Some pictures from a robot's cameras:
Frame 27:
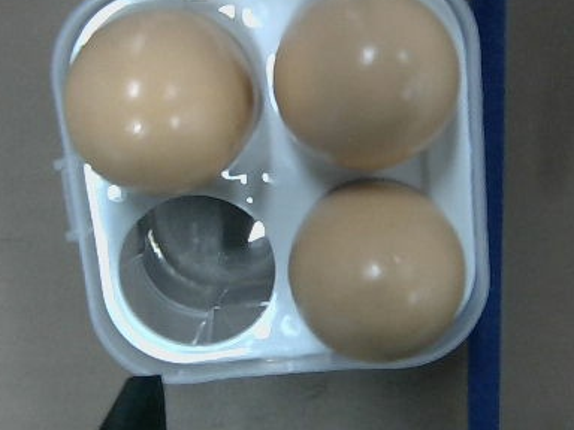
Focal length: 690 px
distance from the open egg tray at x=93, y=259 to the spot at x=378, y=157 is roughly 8.0 centimetres
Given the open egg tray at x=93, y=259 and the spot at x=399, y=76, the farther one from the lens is the open egg tray at x=93, y=259.
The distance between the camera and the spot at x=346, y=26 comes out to 13.5 centimetres.
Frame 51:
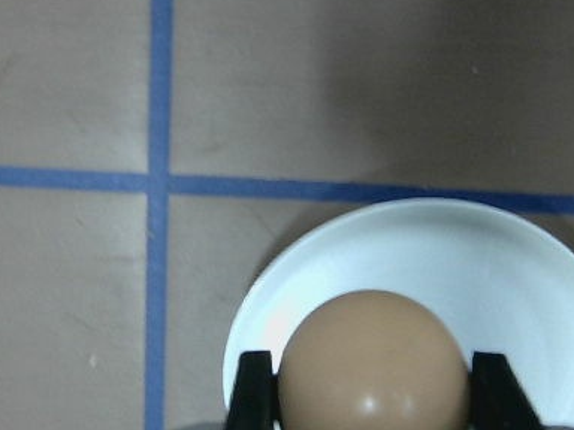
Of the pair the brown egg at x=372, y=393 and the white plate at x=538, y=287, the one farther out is the white plate.
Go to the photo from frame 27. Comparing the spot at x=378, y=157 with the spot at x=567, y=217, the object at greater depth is the spot at x=567, y=217.
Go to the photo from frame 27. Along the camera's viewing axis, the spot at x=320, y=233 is 15.6 centimetres out.
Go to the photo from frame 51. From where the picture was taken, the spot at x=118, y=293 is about 30.9 centimetres away.
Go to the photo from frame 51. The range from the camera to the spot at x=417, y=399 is 13.9 centimetres.
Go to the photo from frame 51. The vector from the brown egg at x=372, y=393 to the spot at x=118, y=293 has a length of 19.3 centimetres.
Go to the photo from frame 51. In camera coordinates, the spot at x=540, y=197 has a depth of 28.6 centimetres.
